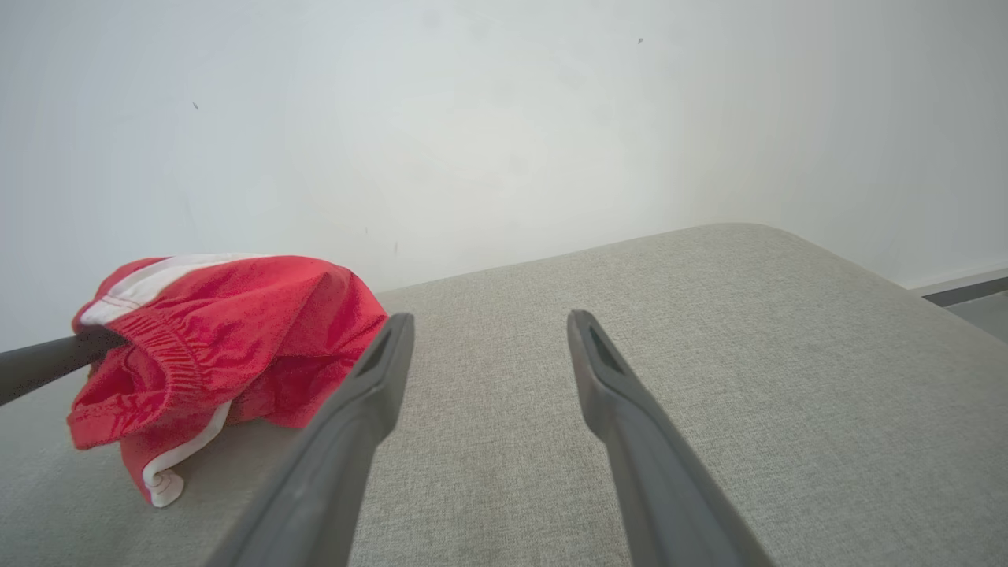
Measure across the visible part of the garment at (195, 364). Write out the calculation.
Physical size ≈ 14.7 cm
Edges: (122, 454), (284, 256)
Size in the image = √((284 - 122)² + (454 - 256)²) = 256 px
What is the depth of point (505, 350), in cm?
29.4
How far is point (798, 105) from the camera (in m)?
0.52
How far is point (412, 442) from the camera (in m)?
0.23
